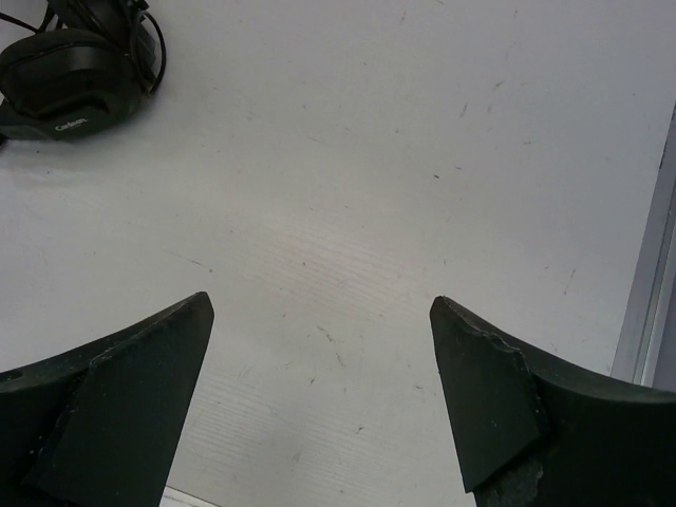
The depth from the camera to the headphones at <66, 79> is 0.273m.
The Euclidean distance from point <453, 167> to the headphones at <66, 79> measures 0.294m.
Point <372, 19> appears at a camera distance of 0.371m.
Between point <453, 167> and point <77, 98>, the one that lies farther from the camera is point <453, 167>.
